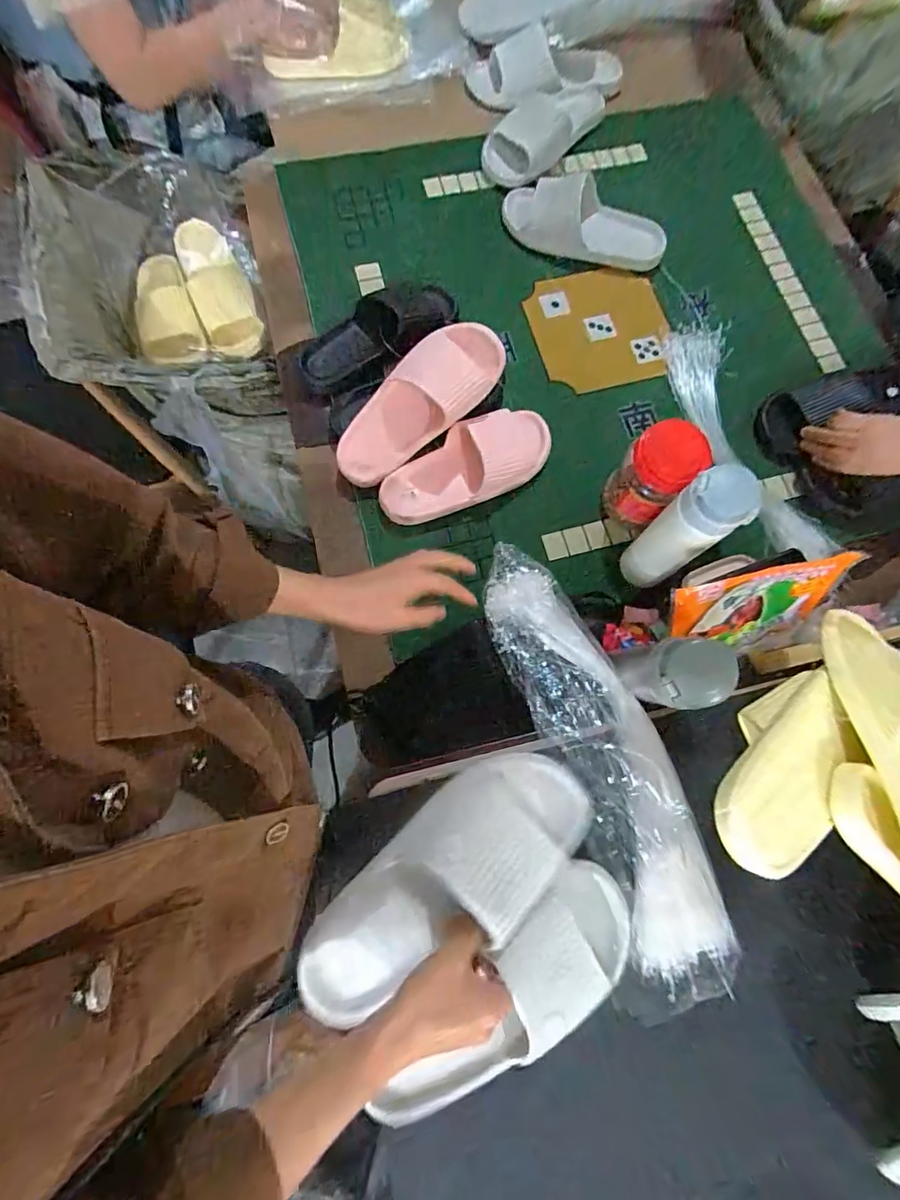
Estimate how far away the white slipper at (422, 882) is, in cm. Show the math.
Edges: (567, 768), (321, 1023)
Actual size across the view ≈ 30.9 cm
Size in pixels = √((567 - 321)² + (1023 - 768)²) = 354 px
Focal length ≈ 500 px
Distance = focal length × actual size / size in pixels = 500 × 30.9 / 354 = 43.6 cm
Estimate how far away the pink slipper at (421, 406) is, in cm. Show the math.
Edges: (343, 476), (496, 333)
Actual size across the view ≈ 27.9 cm
Size in pixels = √((496 - 343)² + (476 - 333)²) = 209 px
Distance = focal length × actual size / size in pixels = 500 × 27.9 / 209 = 66.7 cm
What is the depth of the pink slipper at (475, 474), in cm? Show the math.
Edges: (378, 497), (550, 433)
Actual size across the view ≈ 25.8 cm
Size in pixels = √((550 - 378)² + (497 - 433)²) = 184 px
Distance = focal length × actual size / size in pixels = 500 × 25.8 / 184 = 70.1 cm
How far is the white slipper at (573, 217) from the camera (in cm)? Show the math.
Edges: (502, 205), (666, 236)
Actual size across the view ≈ 27.1 cm
Size in pixels = √((666 - 502)² + (236 - 205)²) = 167 px
Distance = focal length × actual size / size in pixels = 500 × 27.1 / 167 = 81.1 cm
